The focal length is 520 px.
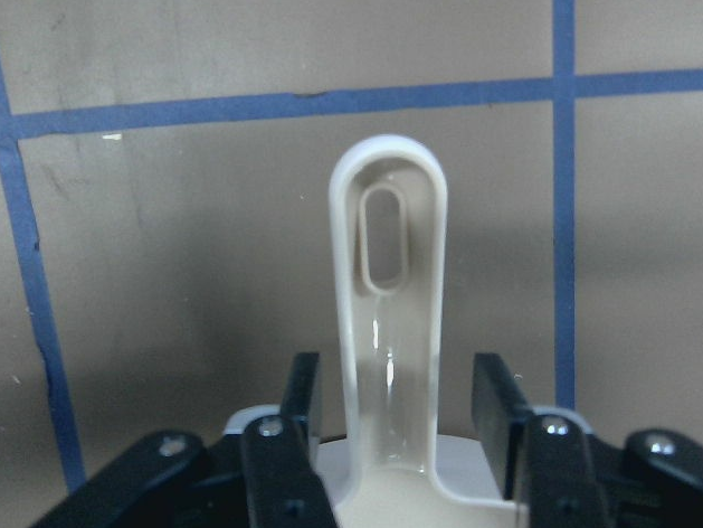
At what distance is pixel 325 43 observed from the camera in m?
0.219

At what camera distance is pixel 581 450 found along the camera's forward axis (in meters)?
0.095

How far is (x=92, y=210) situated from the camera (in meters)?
0.224

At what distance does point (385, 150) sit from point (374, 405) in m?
0.088

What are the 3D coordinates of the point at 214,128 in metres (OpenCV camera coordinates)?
(-0.059, -0.058, 0.222)

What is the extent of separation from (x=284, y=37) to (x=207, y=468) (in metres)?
0.179

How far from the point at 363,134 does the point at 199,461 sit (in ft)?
0.528

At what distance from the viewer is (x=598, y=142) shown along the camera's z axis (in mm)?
230

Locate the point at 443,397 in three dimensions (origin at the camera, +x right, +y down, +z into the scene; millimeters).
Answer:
(43, 63, 244)

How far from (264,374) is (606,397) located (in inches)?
6.45

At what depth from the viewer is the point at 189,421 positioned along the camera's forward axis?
0.240m

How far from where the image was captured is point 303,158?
225 mm

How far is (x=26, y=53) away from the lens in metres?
0.214

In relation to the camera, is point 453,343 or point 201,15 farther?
point 453,343

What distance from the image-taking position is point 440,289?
0.572ft

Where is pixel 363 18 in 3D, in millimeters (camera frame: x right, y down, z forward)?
(5, -104, 218)

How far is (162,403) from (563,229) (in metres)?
0.200

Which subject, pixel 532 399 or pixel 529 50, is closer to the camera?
pixel 529 50

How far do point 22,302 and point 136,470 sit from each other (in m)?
0.173

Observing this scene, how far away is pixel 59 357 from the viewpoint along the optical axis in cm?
23.2

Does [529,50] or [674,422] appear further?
[674,422]
